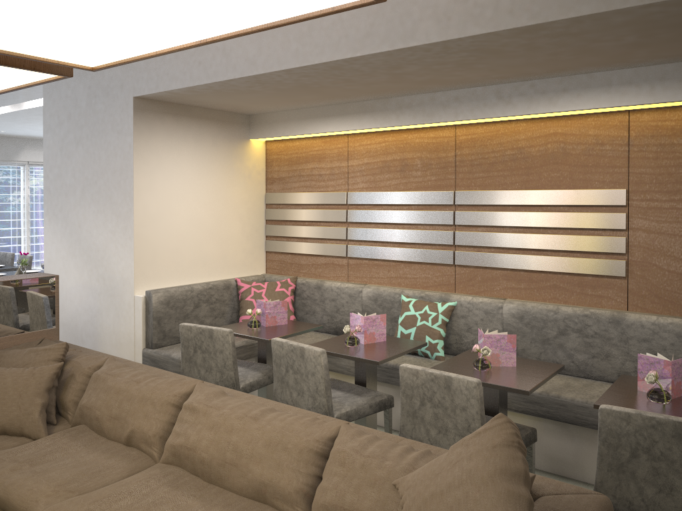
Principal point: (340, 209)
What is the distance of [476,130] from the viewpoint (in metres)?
3.90

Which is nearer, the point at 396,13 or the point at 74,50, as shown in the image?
the point at 74,50

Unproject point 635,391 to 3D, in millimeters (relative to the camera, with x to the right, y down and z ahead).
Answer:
(1251, 777, 2505)

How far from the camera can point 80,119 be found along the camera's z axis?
14.6ft

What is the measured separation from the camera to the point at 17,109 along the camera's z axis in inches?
266

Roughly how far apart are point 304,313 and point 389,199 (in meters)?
1.12

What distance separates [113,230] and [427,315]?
2.28m

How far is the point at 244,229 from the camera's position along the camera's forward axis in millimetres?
4870

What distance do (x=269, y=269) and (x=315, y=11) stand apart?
12.7 feet

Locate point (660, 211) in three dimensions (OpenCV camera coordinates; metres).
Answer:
(1.76, 0.01, 3.25)

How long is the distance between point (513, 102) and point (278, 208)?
222 centimetres

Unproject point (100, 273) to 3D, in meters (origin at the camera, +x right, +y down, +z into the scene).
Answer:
(-1.75, 0.47, 4.30)

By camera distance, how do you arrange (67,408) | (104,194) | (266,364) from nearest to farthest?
1. (67,408)
2. (266,364)
3. (104,194)

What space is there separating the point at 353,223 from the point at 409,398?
212cm

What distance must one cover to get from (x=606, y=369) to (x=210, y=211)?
2.95m

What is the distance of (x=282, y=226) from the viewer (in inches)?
194

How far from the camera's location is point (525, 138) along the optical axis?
3700mm

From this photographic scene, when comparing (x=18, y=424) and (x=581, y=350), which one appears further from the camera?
(x=581, y=350)

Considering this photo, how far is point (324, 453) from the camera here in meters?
2.04

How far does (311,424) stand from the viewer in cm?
214

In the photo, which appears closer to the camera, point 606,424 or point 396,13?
point 606,424

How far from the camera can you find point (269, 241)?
5026 mm

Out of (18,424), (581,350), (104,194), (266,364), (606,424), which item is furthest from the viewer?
(104,194)
